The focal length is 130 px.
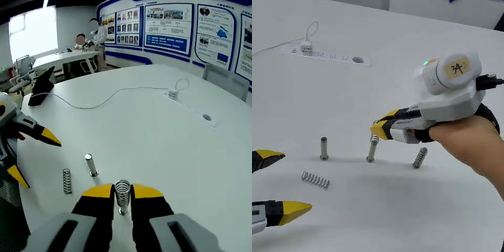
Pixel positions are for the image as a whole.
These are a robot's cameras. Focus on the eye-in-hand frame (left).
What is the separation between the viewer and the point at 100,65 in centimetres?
227.5

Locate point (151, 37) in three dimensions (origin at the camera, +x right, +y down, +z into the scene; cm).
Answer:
(55.7, -188.4, 218.5)

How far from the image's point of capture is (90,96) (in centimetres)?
49.1

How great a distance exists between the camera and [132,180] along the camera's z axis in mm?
230

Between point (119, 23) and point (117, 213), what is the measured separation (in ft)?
12.715

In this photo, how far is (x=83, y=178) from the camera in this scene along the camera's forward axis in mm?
225

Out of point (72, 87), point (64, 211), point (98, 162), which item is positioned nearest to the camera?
point (64, 211)

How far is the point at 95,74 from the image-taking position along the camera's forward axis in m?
0.752

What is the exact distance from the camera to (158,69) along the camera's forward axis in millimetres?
887

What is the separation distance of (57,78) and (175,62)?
122.13 inches

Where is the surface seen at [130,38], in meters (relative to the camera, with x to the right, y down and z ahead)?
(0.128, -2.230, 2.657)

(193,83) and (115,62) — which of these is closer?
(193,83)

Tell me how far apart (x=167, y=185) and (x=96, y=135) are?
0.208 m

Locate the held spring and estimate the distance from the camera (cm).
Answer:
[121,188], 11.4 cm

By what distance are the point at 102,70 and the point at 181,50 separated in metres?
1.597

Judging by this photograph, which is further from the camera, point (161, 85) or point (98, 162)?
point (161, 85)

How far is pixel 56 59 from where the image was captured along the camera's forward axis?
166.3 cm

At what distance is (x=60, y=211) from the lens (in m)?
0.166
